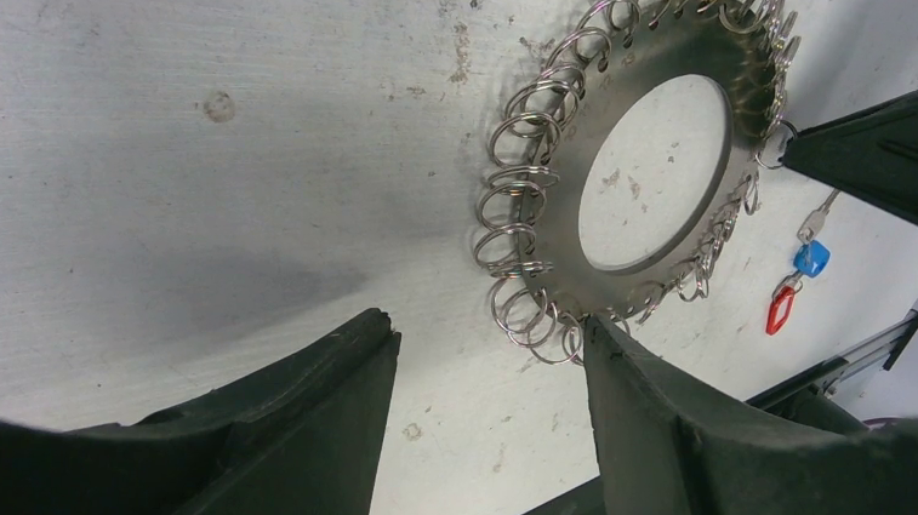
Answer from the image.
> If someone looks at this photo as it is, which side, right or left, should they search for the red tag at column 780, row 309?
right
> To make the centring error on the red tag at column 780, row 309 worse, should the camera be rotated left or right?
left
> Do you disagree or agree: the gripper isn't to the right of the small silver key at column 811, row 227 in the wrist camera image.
agree
